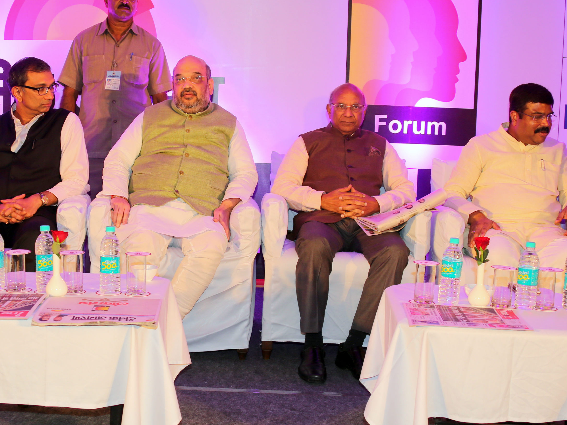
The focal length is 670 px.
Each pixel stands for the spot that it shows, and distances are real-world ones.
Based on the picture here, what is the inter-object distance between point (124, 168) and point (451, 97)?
2.35 meters

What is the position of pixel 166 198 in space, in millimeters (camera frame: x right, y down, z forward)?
(-566, -70, 3230)

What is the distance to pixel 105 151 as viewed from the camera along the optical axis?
408 centimetres

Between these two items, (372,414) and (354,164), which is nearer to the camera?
(372,414)

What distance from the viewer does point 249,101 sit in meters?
4.51

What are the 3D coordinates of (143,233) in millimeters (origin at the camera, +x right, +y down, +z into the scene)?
(-613, 91, 2915)

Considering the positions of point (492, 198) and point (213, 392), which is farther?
point (492, 198)

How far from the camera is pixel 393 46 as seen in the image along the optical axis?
4502 mm

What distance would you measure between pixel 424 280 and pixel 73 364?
1.14 metres

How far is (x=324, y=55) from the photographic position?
4.48 m

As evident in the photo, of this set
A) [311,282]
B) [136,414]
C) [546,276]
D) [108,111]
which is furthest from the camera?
[108,111]

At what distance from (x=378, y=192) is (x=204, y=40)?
1701 millimetres

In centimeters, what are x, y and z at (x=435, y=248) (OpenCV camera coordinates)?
(72, 17, 325)

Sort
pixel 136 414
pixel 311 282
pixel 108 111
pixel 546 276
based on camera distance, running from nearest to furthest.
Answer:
1. pixel 136 414
2. pixel 546 276
3. pixel 311 282
4. pixel 108 111

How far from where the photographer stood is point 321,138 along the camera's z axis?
3.55 m

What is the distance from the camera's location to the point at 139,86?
409 centimetres

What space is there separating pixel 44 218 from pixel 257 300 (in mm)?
1506

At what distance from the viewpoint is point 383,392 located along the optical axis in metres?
1.96

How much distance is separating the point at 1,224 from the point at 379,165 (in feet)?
6.27

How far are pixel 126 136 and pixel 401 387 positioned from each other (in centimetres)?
204

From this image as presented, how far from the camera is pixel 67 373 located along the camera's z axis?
1.90 m

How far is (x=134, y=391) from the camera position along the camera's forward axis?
186cm

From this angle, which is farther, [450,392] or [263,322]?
[263,322]
